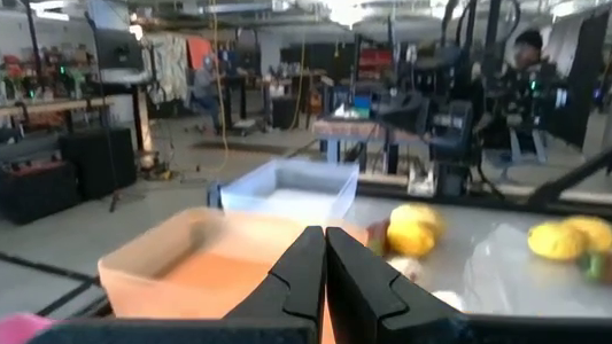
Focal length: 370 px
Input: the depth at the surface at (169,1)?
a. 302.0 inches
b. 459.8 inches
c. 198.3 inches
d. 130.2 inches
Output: c
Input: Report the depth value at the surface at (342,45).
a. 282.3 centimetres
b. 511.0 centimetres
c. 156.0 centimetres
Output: b
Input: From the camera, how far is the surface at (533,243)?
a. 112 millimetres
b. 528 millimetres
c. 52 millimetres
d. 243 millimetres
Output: b
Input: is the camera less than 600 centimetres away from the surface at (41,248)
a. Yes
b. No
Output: a
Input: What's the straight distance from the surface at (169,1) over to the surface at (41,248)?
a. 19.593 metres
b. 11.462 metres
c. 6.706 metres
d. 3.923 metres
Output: d
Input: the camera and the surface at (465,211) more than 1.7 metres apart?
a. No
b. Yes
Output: a
